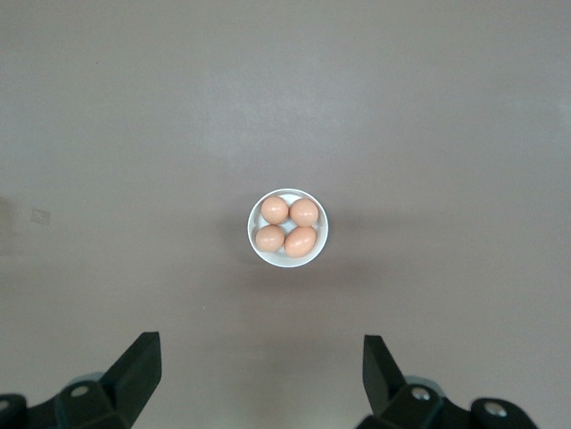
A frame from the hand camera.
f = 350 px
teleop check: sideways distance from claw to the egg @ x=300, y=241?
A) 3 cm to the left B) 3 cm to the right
B)
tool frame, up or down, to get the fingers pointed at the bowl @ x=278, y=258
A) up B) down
B)
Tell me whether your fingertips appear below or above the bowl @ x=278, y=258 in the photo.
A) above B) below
B)
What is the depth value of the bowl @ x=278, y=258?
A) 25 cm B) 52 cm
B)
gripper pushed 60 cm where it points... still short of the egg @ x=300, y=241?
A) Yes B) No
B)
